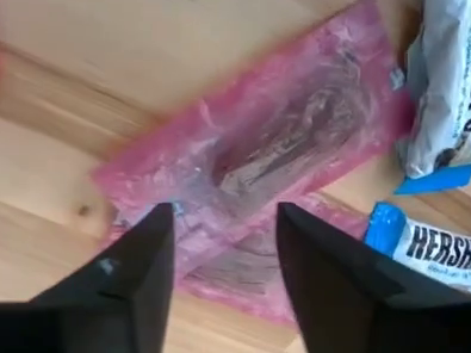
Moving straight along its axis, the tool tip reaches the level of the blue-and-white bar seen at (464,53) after 3.1 centimetres.
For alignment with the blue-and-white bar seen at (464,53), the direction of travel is right.
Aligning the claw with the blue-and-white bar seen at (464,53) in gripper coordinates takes 7.4 centimetres to the right and 4.4 centimetres up.
